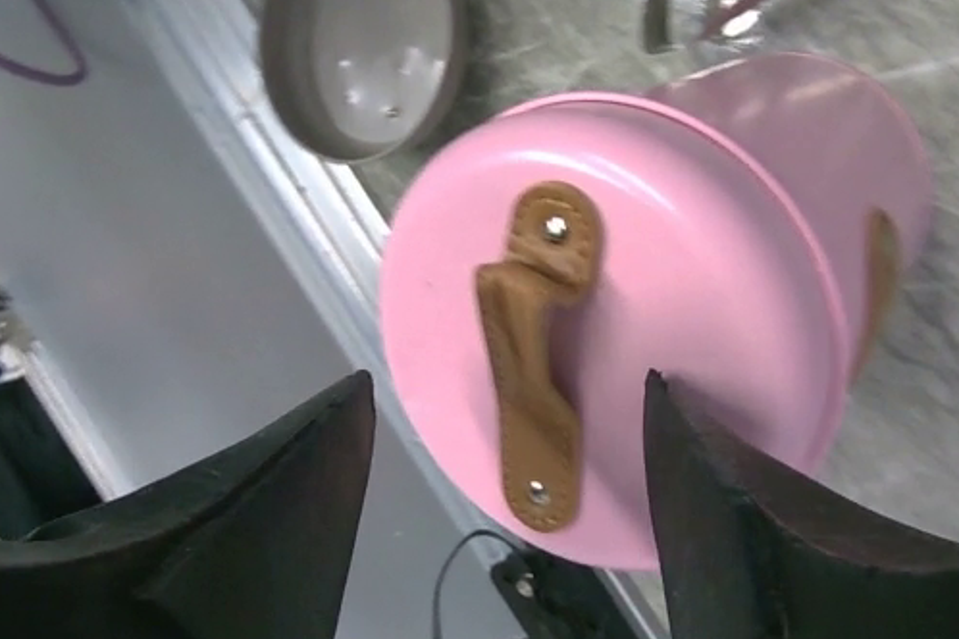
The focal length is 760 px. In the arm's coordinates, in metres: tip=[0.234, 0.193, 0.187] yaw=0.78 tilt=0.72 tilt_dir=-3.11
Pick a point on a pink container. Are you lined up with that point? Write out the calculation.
Pink container: pixel (746, 185)
Where the gripper would land if it went straight down: (519, 381)
Offset right in the image ≈ 0.034 m
Offset up in the image ≈ 0.040 m
Image right, in the arm's axes = (cos(yaw), sin(yaw)) = (cos(0.78), sin(0.78)) = (0.711, 0.703)
Image up, in the arm's axes = (-sin(yaw), cos(yaw)) = (-0.703, 0.711)
Move = offset right × image right + offset up × image up = 0.034 × (0.711, 0.703) + 0.040 × (-0.703, 0.711) = (-0.004, 0.052) m
Goal = tip + move = (0.234, 0.193) + (-0.004, 0.052) = (0.230, 0.245) m
Length of the move = √((-0.004)² + 0.052²) = 0.052 m
Lined up (within 0.02 m)? 0.052 ≥ 0.02, so no
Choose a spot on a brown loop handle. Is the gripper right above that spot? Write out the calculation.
Brown loop handle: pixel (549, 268)
Where the gripper would land if it went straight down: (519, 381)
Offset right in the image ≈ 0.004 m
Offset up in the image ≈ 0.024 m
Image right, in the arm's axes = (cos(yaw), sin(yaw)) = (cos(0.78), sin(0.78)) = (0.711, 0.703)
Image up, in the arm's axes = (-sin(yaw), cos(yaw)) = (-0.703, 0.711)
Move = offset right × image right + offset up × image up = 0.004 × (0.711, 0.703) + 0.024 × (-0.703, 0.711) = (-0.014, 0.020) m
Goal = tip + move = (0.234, 0.193) + (-0.014, 0.020) = (0.220, 0.213) m
Length of the move = √((-0.014)² + 0.020²) = 0.024 m
Lined up (within 0.02 m)? 0.024 ≥ 0.02, so no
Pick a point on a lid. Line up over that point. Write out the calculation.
Lid: pixel (361, 18)
Where the gripper would land if it went straight down: (519, 381)
Offset right in the image ≈ -0.209 m
Offset up in the image ≈ 0.056 m
Image right, in the arm's axes = (cos(yaw), sin(yaw)) = (cos(0.78), sin(0.78)) = (0.711, 0.703)
Image up, in the arm's axes = (-sin(yaw), cos(yaw)) = (-0.703, 0.711)
Move = offset right × image right + offset up × image up = -0.209 × (0.711, 0.703) + 0.056 × (-0.703, 0.711) = (-0.188, -0.107) m
Goal = tip + move = (0.234, 0.193) + (-0.188, -0.107) = (0.046, 0.086) m
Length of the move = √((-0.188)² + (-0.107)²) = 0.216 m
Already lined up (within 0.02 m)? 0.216 ≥ 0.02, so no
